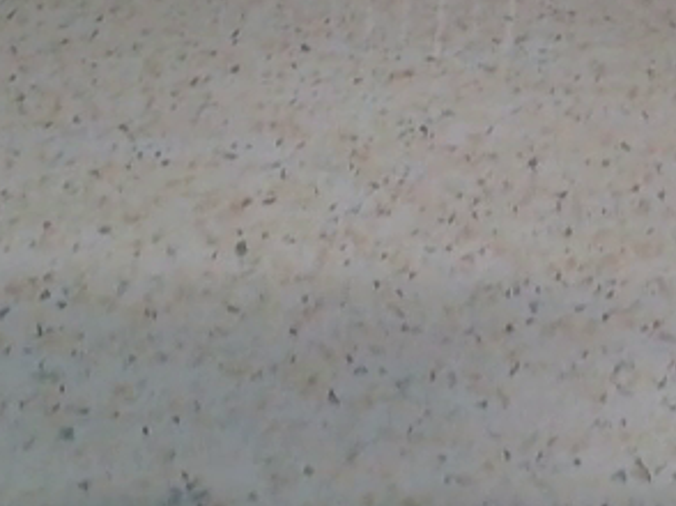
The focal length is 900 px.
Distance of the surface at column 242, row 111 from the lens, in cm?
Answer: 29.9 cm
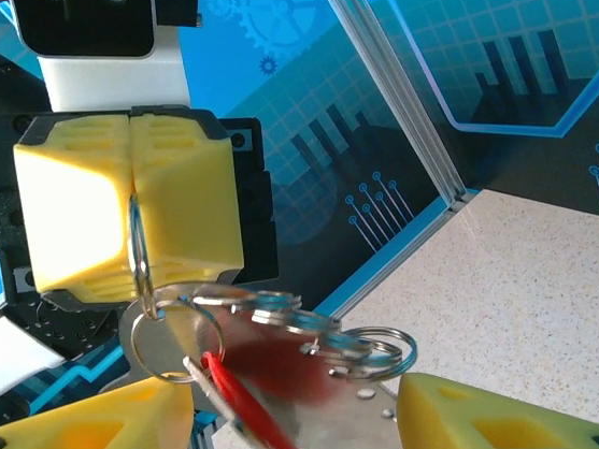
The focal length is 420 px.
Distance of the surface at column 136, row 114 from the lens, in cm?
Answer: 13.4 cm
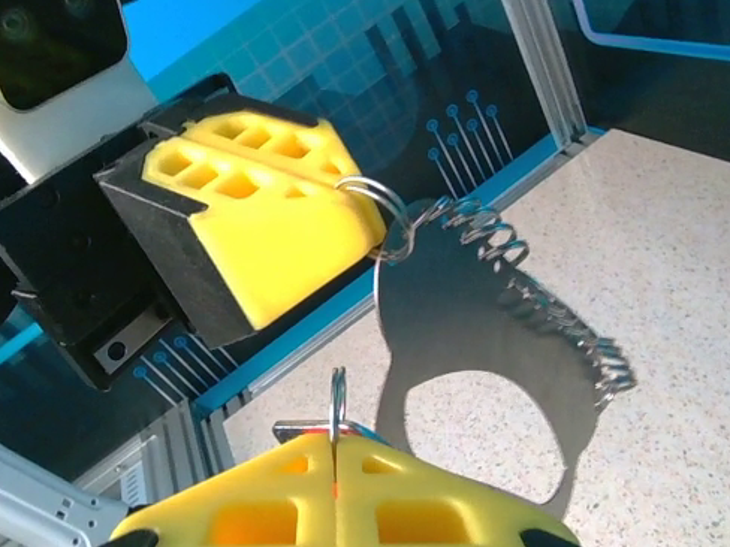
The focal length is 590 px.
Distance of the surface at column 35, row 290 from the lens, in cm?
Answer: 15.3 cm
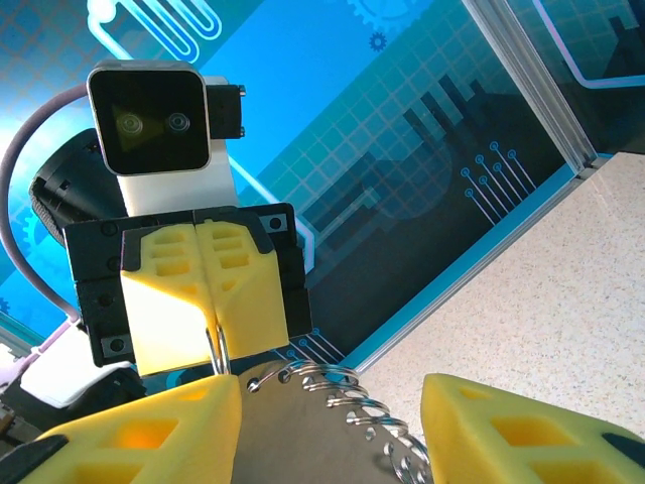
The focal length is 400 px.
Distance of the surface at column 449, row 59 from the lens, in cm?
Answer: 70.5 cm
